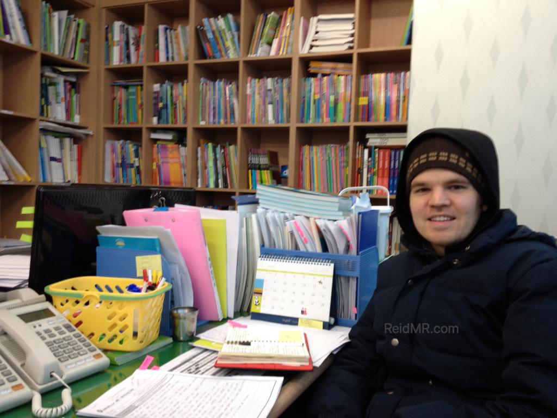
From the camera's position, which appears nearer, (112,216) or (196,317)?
(196,317)

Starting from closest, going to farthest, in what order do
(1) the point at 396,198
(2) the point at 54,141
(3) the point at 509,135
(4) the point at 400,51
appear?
(1) the point at 396,198, (3) the point at 509,135, (4) the point at 400,51, (2) the point at 54,141

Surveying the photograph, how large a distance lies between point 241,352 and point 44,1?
3.28m

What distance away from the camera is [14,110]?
10.8 ft

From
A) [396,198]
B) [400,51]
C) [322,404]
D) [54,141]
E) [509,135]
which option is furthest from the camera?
[54,141]

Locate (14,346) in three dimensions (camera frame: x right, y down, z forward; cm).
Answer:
(-51, 27, 90)

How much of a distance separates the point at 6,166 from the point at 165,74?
1371 mm

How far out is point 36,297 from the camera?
1.08 m

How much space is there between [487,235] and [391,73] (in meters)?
2.16

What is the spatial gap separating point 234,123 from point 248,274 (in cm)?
200

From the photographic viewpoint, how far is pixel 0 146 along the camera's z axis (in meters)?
2.99

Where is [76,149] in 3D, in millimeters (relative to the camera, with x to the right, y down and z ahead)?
(-1594, -471, 3662)

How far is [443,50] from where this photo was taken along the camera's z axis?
2.57 metres

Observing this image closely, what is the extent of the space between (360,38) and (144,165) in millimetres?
1845

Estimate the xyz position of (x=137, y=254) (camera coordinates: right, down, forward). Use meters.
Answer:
(-0.39, 0.12, 1.26)

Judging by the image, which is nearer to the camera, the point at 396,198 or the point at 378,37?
the point at 396,198

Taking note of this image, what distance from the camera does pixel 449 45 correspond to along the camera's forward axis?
2.55 m

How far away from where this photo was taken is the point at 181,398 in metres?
0.84

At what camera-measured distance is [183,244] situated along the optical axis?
1.35 meters

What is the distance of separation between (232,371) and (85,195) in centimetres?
69

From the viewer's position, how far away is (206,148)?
3.43 meters

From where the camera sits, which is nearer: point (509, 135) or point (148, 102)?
point (509, 135)

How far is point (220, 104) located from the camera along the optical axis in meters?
3.40
